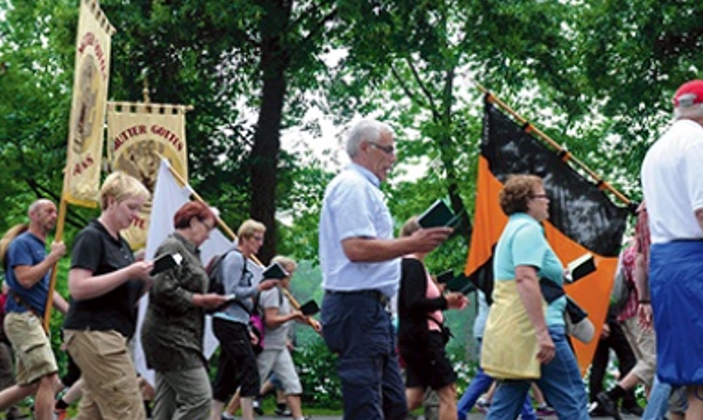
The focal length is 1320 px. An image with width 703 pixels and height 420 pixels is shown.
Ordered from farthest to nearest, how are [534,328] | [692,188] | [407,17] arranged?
[407,17]
[534,328]
[692,188]

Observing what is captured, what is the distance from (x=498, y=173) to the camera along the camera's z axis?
1198 cm

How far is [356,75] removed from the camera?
87.1 feet

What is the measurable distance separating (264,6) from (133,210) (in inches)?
600

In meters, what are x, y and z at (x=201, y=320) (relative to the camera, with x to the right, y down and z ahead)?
(-0.96, 0.71, 8.40)

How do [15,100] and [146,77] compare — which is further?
[15,100]

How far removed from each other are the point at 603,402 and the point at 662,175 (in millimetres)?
7576

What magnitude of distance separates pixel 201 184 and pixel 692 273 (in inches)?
727

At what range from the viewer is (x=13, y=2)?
111 ft

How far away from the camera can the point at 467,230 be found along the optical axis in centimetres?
2810

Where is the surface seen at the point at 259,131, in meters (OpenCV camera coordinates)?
(-1.64, -1.39, 23.42)

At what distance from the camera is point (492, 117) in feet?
40.1

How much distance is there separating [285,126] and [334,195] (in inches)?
824

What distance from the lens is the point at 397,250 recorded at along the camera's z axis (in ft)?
20.0

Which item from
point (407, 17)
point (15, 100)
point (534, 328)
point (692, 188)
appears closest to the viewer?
point (692, 188)

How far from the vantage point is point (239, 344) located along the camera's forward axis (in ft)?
36.4

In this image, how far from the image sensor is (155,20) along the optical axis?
21590mm

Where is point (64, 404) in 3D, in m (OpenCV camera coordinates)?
(-2.65, 1.80, 12.16)

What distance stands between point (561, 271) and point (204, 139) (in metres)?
16.8

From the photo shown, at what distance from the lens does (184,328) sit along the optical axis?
796 cm

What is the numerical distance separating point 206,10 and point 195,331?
45.2ft

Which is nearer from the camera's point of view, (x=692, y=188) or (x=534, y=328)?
(x=692, y=188)

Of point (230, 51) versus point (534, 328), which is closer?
point (534, 328)
